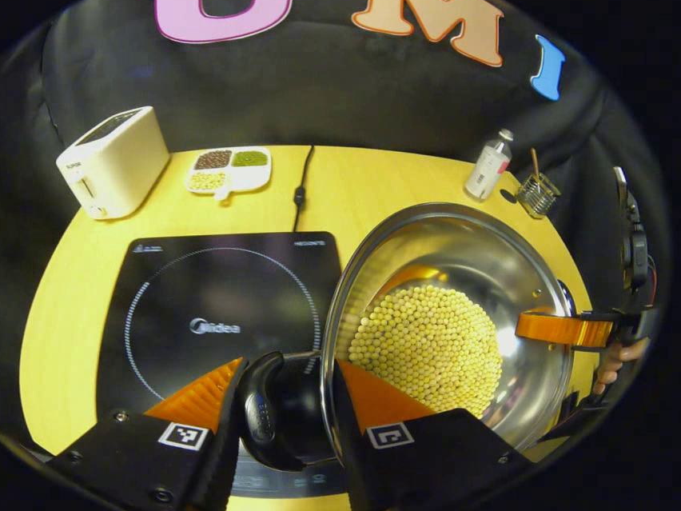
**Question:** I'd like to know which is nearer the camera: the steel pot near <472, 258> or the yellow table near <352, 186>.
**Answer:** The steel pot, by the look of it.

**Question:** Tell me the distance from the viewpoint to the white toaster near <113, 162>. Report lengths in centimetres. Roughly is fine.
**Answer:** Looks like 24cm.

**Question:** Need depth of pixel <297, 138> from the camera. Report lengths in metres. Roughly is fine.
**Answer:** Looks like 0.49m.

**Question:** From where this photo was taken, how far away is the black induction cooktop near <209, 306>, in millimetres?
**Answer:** Depth: 219mm.

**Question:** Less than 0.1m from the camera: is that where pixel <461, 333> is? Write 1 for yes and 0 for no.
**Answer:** 0

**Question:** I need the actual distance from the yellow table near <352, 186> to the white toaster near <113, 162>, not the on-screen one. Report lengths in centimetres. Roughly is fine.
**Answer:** I'd say 40cm.

